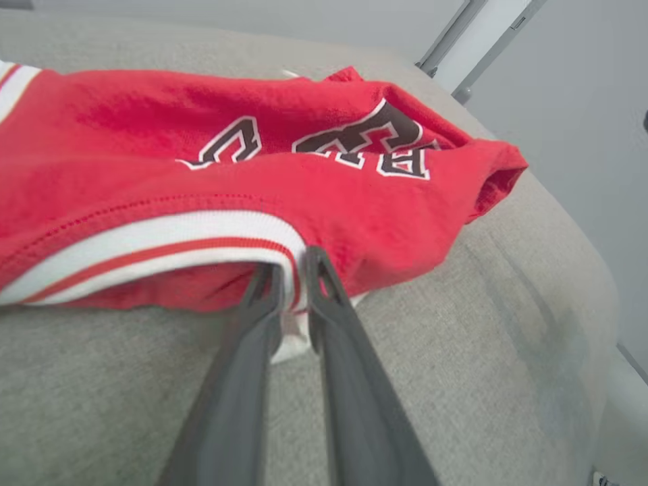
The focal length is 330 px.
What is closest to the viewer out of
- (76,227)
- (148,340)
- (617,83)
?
(76,227)

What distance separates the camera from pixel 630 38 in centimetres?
73.7

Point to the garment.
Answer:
(142, 169)

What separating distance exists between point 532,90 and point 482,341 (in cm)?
95.5

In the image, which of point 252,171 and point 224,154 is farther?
point 224,154

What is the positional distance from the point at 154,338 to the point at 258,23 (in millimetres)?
694

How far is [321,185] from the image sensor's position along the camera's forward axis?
14.2 centimetres

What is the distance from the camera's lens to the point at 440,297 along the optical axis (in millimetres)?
218

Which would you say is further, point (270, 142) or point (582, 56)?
point (582, 56)

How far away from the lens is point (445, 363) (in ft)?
0.625

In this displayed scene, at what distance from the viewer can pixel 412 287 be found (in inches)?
8.21

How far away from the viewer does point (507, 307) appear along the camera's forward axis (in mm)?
250

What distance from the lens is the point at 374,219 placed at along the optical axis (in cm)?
14.6

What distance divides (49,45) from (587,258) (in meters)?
0.519

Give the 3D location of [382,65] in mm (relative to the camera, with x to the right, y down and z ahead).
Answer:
(74, -229, 425)

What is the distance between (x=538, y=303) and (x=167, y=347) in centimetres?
27.7

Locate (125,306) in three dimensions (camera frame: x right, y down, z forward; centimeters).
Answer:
(-7.6, 2.4, 12.2)

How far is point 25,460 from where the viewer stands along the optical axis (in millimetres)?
89
